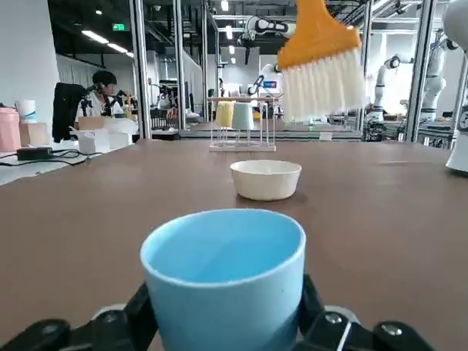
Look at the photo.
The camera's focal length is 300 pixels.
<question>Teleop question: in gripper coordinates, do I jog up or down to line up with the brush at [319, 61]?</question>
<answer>It's up in the gripper's frame.</answer>
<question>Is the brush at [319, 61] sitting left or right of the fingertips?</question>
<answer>It's right for the brush at [319, 61].</answer>
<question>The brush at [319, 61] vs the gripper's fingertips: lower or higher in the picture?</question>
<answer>The brush at [319, 61] is higher in the picture.</answer>
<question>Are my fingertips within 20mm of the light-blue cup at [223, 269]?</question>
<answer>Yes</answer>
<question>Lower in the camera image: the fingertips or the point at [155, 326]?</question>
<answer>In the camera image, the point at [155, 326] appears lower than the fingertips.</answer>
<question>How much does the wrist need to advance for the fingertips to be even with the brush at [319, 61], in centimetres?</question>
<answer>19.6cm more.</answer>
